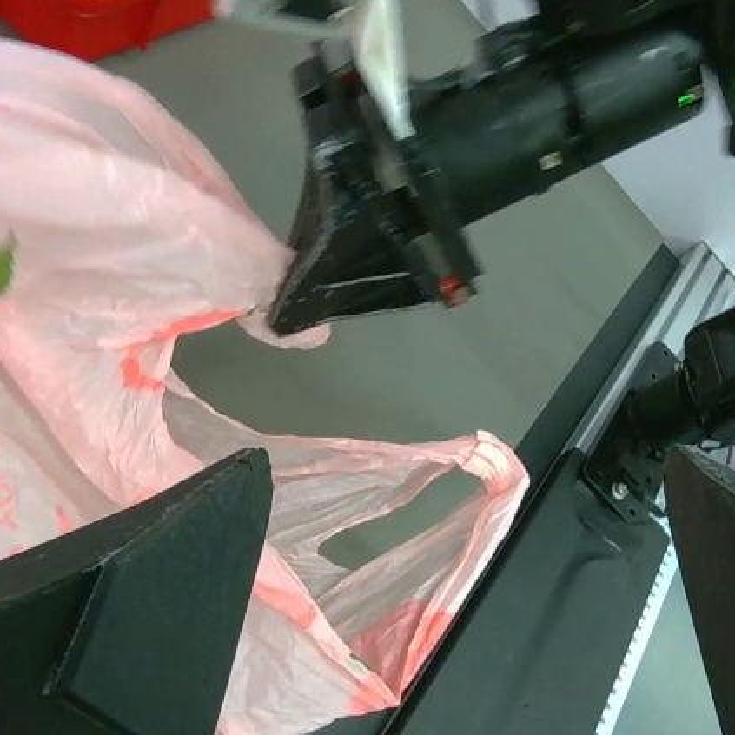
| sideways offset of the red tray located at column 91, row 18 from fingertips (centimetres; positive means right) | -21.7 |
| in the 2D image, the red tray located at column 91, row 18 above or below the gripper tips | above |
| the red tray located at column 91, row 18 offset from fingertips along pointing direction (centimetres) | 32.3 |
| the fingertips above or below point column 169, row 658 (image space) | above |
